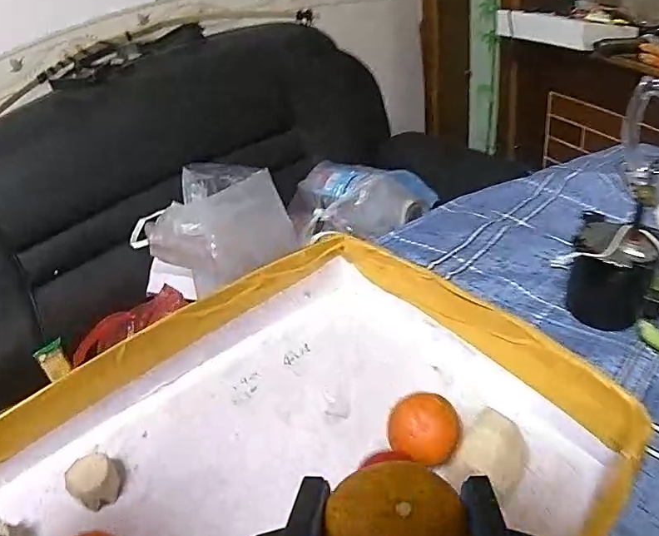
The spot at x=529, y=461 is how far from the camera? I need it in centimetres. 20.5
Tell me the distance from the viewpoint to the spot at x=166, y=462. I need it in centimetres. 22.3
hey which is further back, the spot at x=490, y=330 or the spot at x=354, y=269 spot at x=354, y=269
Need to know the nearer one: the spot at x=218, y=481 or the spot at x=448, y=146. spot at x=218, y=481
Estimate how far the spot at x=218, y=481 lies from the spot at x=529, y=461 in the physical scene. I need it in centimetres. 14.2
